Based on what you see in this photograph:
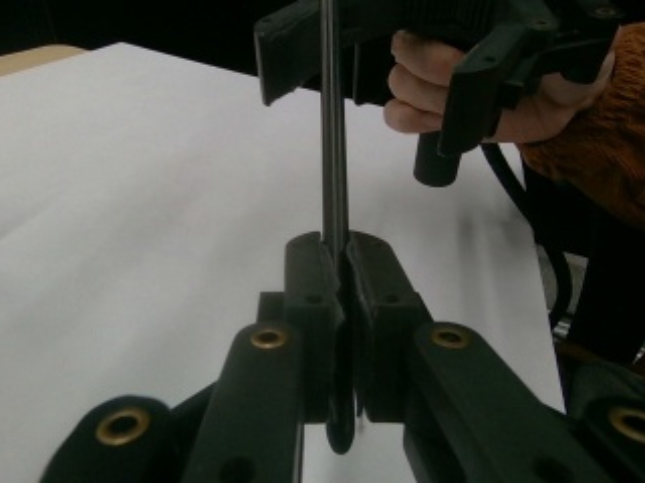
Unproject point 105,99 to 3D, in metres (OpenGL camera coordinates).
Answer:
(-0.204, 0.134, -0.397)

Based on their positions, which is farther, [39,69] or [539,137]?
[39,69]

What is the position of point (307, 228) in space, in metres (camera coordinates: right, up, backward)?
(-0.011, 0.009, -0.292)

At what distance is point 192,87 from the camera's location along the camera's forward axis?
0.461 metres

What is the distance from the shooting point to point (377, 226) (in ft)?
1.017

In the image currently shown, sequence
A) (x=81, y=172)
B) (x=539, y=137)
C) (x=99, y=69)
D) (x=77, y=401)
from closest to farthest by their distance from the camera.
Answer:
(x=77, y=401)
(x=539, y=137)
(x=81, y=172)
(x=99, y=69)

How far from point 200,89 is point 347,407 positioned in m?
0.439

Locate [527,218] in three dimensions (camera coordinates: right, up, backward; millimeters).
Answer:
(161, 18, -357)

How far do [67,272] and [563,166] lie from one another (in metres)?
0.303

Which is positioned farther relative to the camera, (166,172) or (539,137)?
(166,172)

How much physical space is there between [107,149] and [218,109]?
0.132 meters

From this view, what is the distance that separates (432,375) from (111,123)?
374mm

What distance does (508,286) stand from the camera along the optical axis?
281 mm

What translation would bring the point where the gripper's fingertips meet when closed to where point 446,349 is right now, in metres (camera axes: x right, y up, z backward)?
(0.017, -0.009, 0.045)

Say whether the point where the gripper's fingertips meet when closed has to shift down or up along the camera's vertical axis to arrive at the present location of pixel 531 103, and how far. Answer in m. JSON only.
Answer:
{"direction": "up", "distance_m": 0.082}

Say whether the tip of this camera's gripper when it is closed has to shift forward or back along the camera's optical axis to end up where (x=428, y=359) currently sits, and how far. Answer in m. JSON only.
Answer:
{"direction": "back", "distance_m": 0.048}

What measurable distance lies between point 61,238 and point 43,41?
1.287 meters

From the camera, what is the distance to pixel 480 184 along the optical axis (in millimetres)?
393

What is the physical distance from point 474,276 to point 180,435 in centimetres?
25.2

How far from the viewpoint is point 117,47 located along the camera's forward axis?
528 millimetres

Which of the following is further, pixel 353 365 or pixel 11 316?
pixel 11 316

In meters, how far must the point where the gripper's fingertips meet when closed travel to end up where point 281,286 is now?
0.131

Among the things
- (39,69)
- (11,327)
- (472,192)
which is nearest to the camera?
(11,327)

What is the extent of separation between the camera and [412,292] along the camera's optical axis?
8.1 cm

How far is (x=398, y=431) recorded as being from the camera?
184 mm

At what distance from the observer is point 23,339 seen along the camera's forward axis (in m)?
0.182

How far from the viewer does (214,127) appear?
389mm
